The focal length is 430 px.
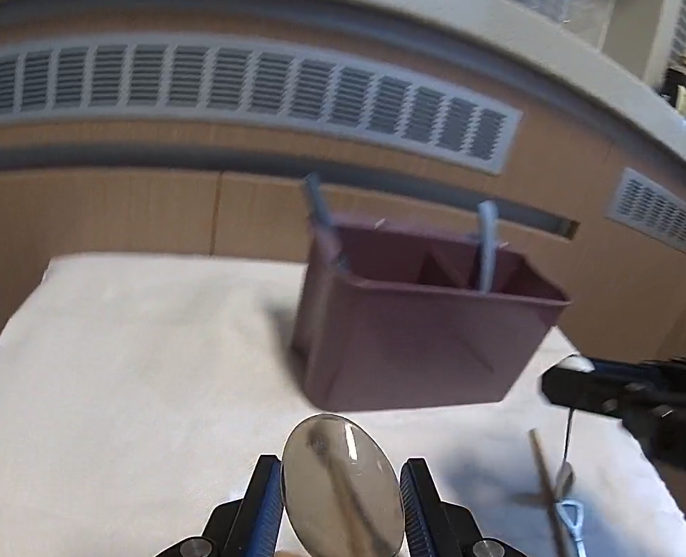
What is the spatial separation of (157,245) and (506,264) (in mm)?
332

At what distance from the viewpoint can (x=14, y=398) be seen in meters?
0.214

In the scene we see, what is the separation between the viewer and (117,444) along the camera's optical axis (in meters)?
0.211

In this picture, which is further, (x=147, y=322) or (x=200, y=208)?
(x=200, y=208)

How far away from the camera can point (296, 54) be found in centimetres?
34.6

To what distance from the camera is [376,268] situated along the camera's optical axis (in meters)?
0.309

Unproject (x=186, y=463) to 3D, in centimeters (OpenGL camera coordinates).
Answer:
(-9.0, -10.2, -21.4)

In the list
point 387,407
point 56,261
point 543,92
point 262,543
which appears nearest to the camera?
point 262,543

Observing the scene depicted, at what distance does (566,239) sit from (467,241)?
0.915ft

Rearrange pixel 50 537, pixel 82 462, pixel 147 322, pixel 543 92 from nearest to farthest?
pixel 50 537, pixel 82 462, pixel 147 322, pixel 543 92

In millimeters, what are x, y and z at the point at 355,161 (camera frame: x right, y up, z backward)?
(12, 115, -411)

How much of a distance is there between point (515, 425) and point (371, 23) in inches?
14.51

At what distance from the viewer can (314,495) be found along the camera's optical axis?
115 millimetres

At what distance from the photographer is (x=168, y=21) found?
0.996 feet

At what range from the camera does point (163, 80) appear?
33.0cm

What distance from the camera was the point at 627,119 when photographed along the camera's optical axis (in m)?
0.414

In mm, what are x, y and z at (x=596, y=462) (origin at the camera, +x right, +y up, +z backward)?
(209, -140, -280)

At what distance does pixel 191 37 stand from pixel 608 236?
1.844 feet

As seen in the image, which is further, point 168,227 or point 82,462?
point 168,227

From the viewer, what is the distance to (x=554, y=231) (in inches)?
20.23

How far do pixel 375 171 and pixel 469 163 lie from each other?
0.103 meters

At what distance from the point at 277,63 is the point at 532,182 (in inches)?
12.12

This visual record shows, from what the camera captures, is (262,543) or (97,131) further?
(97,131)
